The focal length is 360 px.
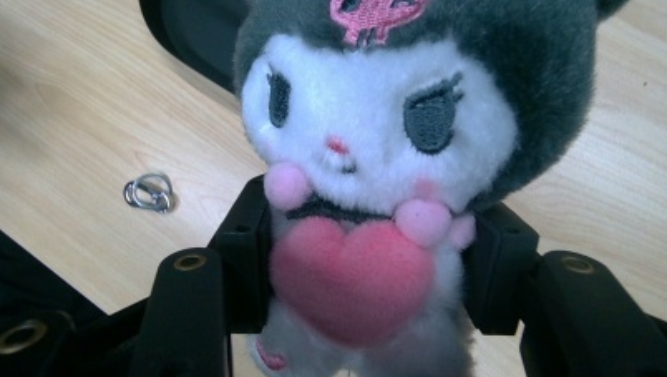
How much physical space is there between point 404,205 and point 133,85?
330 mm

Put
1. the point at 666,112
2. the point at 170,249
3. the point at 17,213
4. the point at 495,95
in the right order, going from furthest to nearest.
the point at 17,213 > the point at 170,249 > the point at 666,112 > the point at 495,95

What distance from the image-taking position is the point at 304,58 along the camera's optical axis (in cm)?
6.8

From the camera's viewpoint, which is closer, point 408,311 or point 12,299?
point 408,311

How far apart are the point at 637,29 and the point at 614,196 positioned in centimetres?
12.0

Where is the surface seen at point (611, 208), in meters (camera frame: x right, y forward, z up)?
(0.198, 0.256, -0.014)

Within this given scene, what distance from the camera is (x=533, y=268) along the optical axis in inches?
2.97

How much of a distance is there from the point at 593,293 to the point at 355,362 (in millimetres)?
46

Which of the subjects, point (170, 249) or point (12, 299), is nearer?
point (170, 249)

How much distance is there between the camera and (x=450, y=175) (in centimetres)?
7.0

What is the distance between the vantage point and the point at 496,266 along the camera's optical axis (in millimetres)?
76

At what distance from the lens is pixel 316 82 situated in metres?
0.068

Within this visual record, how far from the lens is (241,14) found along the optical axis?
11.95 inches

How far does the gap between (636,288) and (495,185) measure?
0.265 meters

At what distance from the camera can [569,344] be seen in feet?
0.175

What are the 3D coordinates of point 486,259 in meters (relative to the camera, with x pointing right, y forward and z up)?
(0.033, 0.079, -0.016)

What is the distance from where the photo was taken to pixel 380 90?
2.58 inches

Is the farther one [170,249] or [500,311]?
[170,249]

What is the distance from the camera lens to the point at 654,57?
253 millimetres

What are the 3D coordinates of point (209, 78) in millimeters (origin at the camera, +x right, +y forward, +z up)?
(-105, 306, 93)

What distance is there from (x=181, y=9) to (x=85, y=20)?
0.101 m

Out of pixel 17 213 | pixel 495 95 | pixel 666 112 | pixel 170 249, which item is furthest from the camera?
pixel 17 213

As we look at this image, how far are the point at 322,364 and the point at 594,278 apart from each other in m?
0.056
